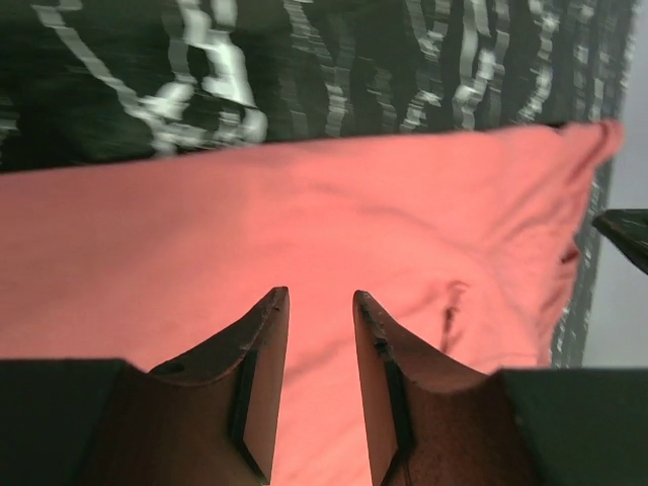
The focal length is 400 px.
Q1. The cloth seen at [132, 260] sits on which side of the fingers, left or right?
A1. left

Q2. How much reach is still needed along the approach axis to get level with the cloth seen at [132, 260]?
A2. 0.8 inches

